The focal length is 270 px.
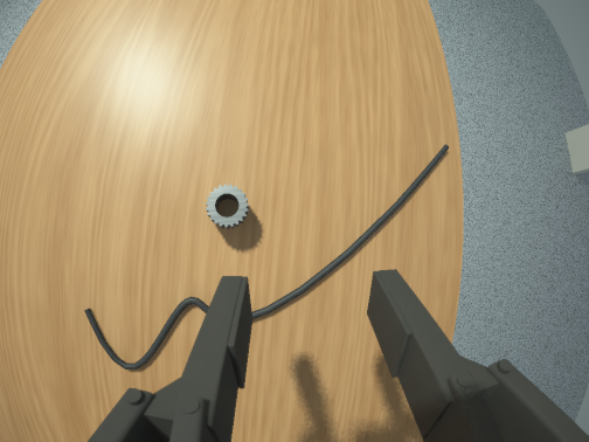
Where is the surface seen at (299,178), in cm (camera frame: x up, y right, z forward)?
(3.3, 0.4, 20.8)

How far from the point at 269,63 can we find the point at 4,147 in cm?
28.7

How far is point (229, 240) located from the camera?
0.635 ft

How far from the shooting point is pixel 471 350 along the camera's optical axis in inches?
45.51

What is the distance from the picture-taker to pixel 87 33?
181mm

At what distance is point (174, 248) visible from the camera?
0.185 metres

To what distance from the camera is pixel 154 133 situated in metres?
0.189

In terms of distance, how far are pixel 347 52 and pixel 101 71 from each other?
9.52 inches

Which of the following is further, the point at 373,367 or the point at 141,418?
the point at 373,367

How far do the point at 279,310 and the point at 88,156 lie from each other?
20.2cm

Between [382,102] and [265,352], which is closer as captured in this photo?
[265,352]

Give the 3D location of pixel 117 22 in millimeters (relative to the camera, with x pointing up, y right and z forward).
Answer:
(209, -187, 189)

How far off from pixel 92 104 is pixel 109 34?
8.9 centimetres

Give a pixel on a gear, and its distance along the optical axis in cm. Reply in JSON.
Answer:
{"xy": [227, 194], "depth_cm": 18.0}

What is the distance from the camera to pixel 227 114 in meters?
0.202

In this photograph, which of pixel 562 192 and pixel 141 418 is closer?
pixel 141 418

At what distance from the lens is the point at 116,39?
0.615 feet

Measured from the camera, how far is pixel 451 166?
24.1cm
